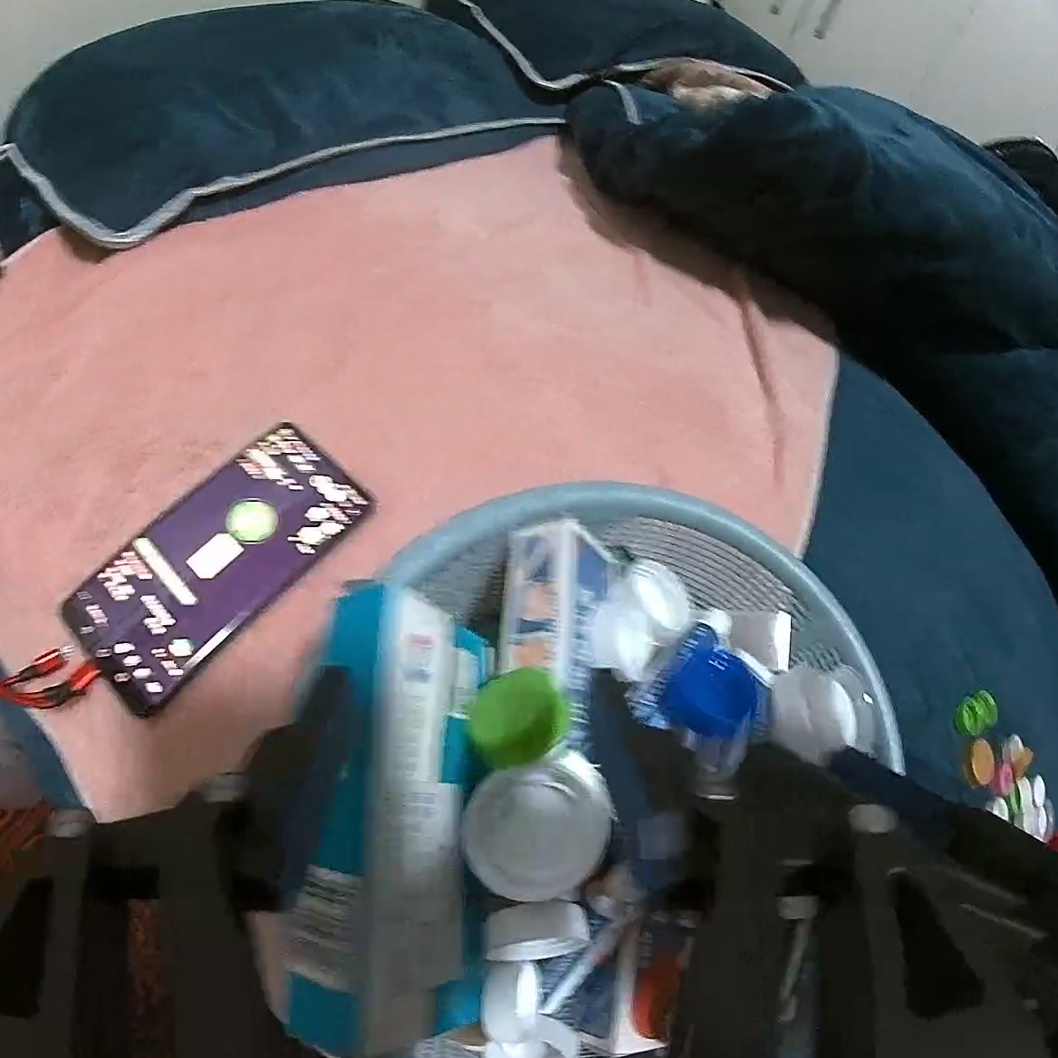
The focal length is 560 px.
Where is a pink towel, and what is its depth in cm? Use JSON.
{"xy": [389, 318], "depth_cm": 33.0}
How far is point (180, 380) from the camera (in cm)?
26.5
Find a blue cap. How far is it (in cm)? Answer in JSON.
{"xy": [710, 694], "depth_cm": 16.5}
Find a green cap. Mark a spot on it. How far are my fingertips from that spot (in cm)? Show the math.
Where the fingertips would meet: at (475, 687), depth ~ 13.1 cm
Green cap: at (517, 718), depth ~ 15.2 cm
Forward = object depth - fingertip depth = 15.2 - 13.1 = 2.1 cm
Right of the fingertips ~ 1.2 cm
Down from the fingertips ~ 1.5 cm
Total distance = sqrt(forward**2 + right**2 + down**2) = sqrt(2.1**2 + 1.2**2 + 1.5**2) = 2.8 cm
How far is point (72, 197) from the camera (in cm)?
26.5
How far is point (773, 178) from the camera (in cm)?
32.7
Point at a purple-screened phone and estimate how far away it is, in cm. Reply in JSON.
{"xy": [221, 567], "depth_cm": 23.2}
